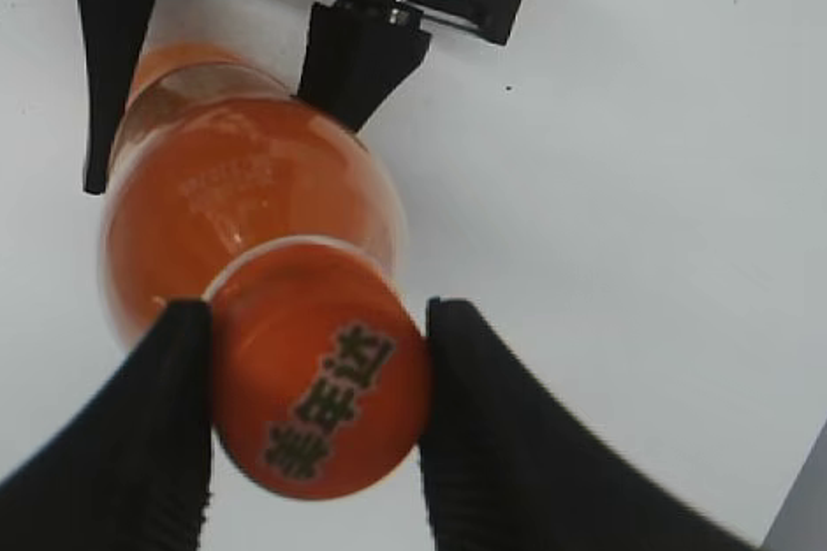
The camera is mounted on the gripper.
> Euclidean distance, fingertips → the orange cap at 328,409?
Something like 2 cm.
